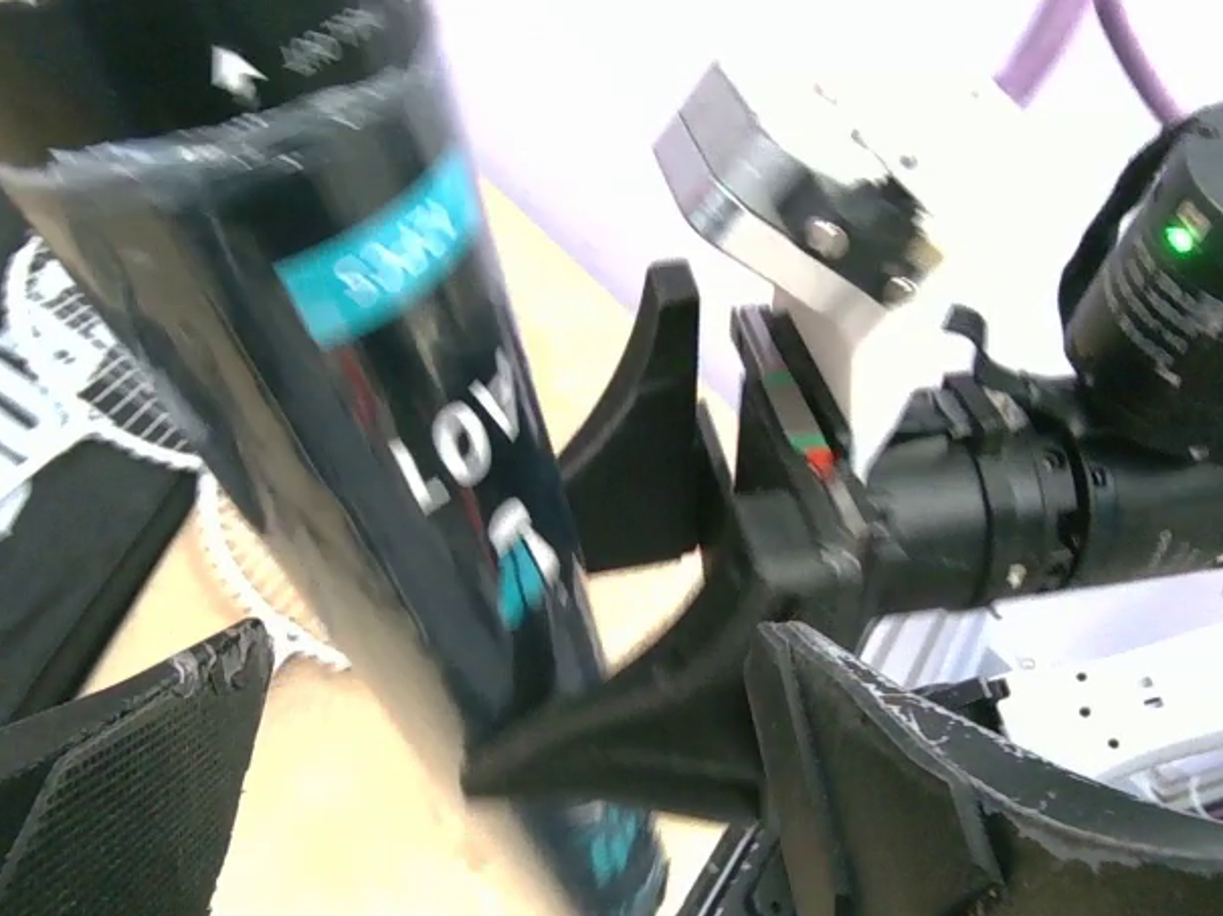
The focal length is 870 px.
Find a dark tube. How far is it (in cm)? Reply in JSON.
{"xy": [219, 142], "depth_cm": 10.7}
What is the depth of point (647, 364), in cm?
23.1
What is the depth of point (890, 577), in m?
0.201
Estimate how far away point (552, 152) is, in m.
0.792
